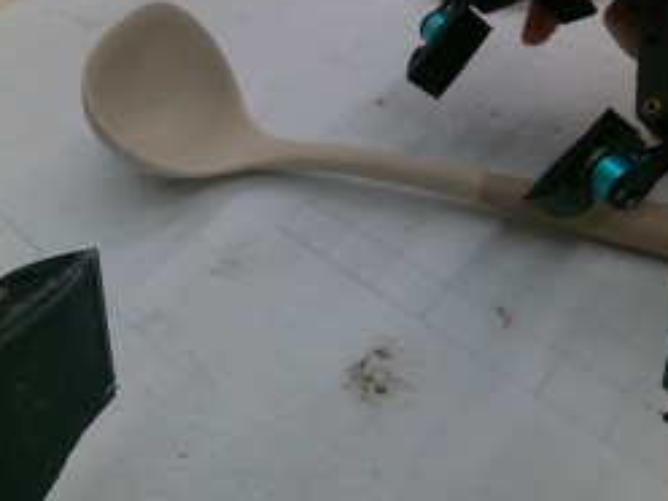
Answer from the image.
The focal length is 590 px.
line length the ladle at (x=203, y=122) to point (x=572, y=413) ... 0.20 meters.
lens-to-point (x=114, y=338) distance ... 0.21 meters.
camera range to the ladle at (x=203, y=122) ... 0.27 meters.
